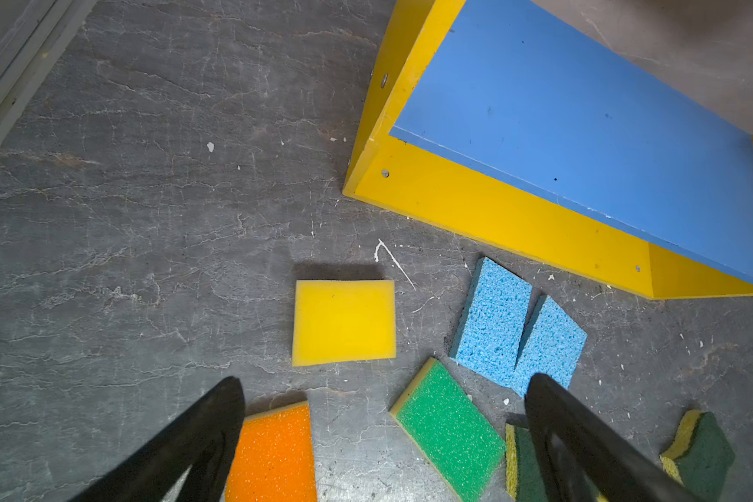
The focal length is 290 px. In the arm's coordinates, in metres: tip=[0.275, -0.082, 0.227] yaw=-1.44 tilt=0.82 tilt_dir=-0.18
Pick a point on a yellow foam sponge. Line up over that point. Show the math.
Yellow foam sponge: pixel (344, 313)
Spot straight below the gripper: (318, 354)
Error right in the picture ≈ 0.022 m
Error up in the picture ≈ 0.033 m
Picture right, in the arm's axes = (cos(yaw), sin(yaw)) = (cos(-1.44), sin(-1.44)) = (0.130, -0.991)
Picture up, in the arm's axes = (-sin(yaw), cos(yaw)) = (0.991, 0.130)
Move = error right * picture right + error up * picture up = 0.022 * (0.130, -0.991) + 0.033 * (0.991, 0.130) = (0.036, -0.018) m
Target = tip + move = (0.275, -0.082) + (0.036, -0.018) = (0.311, -0.100) m
Distance to move = sqrt(0.036^2 + (-0.018)^2) = 0.040 m
Already lined up (within 0.02 m)? 0.040 >= 0.02, so no
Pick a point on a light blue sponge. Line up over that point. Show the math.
Light blue sponge: pixel (492, 323)
Spot straight below the gripper: (318, 354)
Error right in the picture ≈ 0.202 m
Error up in the picture ≈ 0.024 m
Picture right, in the arm's axes = (cos(yaw), sin(yaw)) = (cos(-1.44), sin(-1.44)) = (0.130, -0.991)
Picture up, in the arm's axes = (-sin(yaw), cos(yaw)) = (0.991, 0.130)
Move = error right * picture right + error up * picture up = 0.202 * (0.130, -0.991) + 0.024 * (0.991, 0.130) = (0.050, -0.197) m
Target = tip + move = (0.275, -0.082) + (0.050, -0.197) = (0.325, -0.279) m
Distance to move = sqrt(0.050^2 + (-0.197)^2) = 0.203 m
Already lined up (within 0.02 m)? 0.203 >= 0.02, so no
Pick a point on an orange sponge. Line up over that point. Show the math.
Orange sponge: pixel (272, 468)
Spot straight below the gripper: (318, 354)
Error right in the picture ≈ -0.032 m
Error up in the picture ≈ -0.083 m
Picture right, in the arm's axes = (cos(yaw), sin(yaw)) = (cos(-1.44), sin(-1.44)) = (0.130, -0.991)
Picture up, in the arm's axes = (-sin(yaw), cos(yaw)) = (0.991, 0.130)
Move = error right * picture right + error up * picture up = -0.032 * (0.130, -0.991) + (-0.083) * (0.991, 0.130) = (-0.086, 0.021) m
Target = tip + move = (0.275, -0.082) + (-0.086, 0.021) = (0.189, -0.061) m
Distance to move = sqrt((-0.086)^2 + 0.021^2) = 0.089 m
Already lined up (within 0.02 m)? 0.089 >= 0.02, so no
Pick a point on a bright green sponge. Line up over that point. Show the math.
Bright green sponge: pixel (457, 439)
Spot straight below the gripper: (318, 354)
Error right in the picture ≈ 0.144 m
Error up in the picture ≈ -0.080 m
Picture right, in the arm's axes = (cos(yaw), sin(yaw)) = (cos(-1.44), sin(-1.44)) = (0.130, -0.991)
Picture up, in the arm's axes = (-sin(yaw), cos(yaw)) = (0.991, 0.130)
Move = error right * picture right + error up * picture up = 0.144 * (0.130, -0.991) + (-0.080) * (0.991, 0.130) = (-0.061, -0.153) m
Target = tip + move = (0.275, -0.082) + (-0.061, -0.153) = (0.214, -0.235) m
Distance to move = sqrt((-0.061)^2 + (-0.153)^2) = 0.165 m
Already lined up (within 0.02 m)? 0.165 >= 0.02, so no
